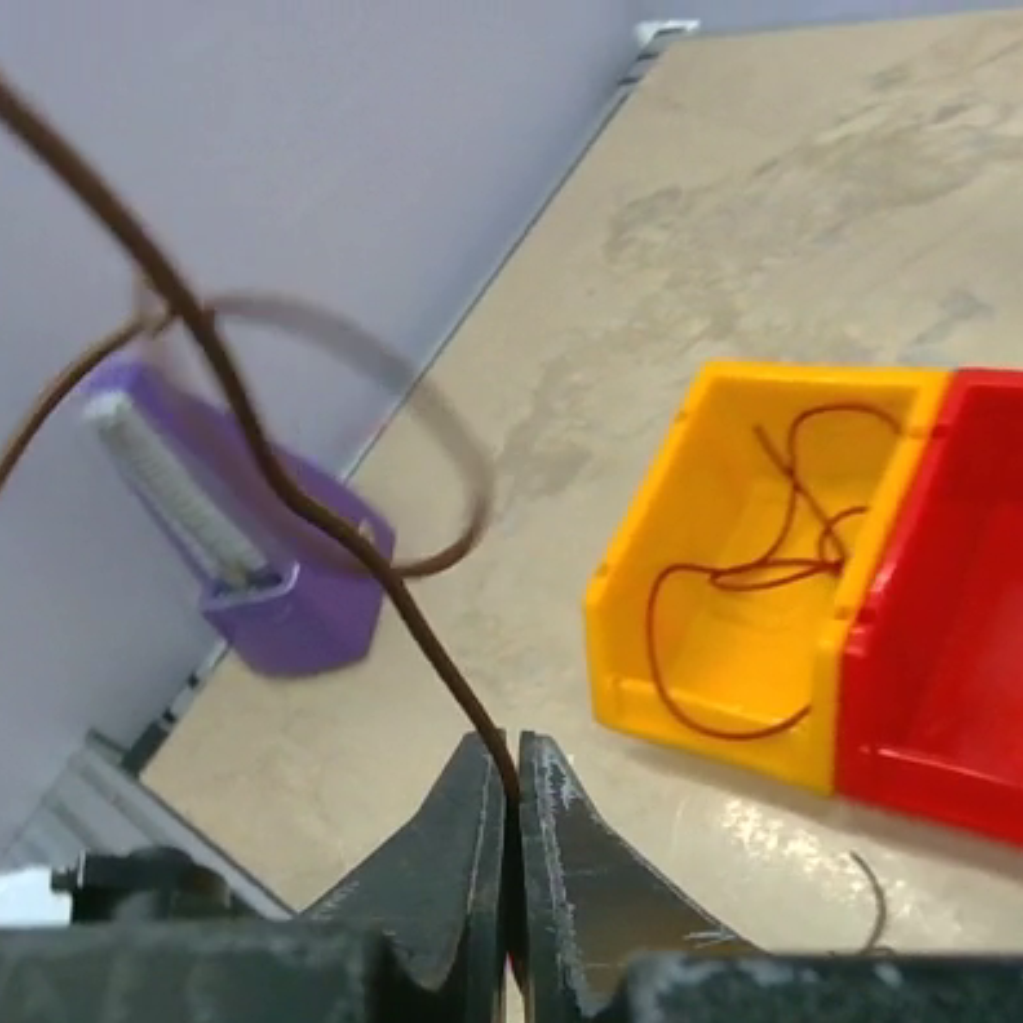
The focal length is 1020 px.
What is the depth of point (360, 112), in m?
0.71
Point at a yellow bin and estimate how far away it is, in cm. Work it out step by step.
Location: (747, 644)
Endpoints: (693, 750), (800, 367)
Span in the image = sqrt((800 - 693)^2 + (750 - 367)^2) = 398 px
Actual span ≈ 18.2 cm
Distance = focal length * actual span / span in the image = 1020 * 18.2 / 398 = 46.6 cm
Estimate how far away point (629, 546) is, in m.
0.46
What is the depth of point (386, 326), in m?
0.78
